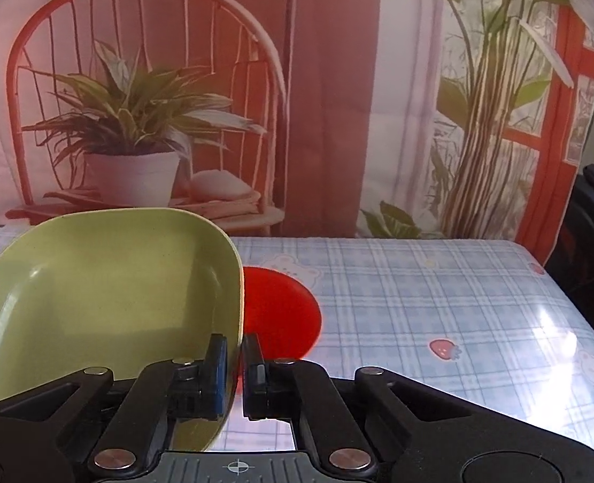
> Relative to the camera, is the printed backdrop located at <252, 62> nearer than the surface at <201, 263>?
nope
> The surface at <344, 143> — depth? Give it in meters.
0.542
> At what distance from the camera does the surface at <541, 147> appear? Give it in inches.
21.0
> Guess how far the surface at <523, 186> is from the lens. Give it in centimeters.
56.4
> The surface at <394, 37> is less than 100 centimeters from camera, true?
yep
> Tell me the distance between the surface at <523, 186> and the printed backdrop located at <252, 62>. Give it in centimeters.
45.0
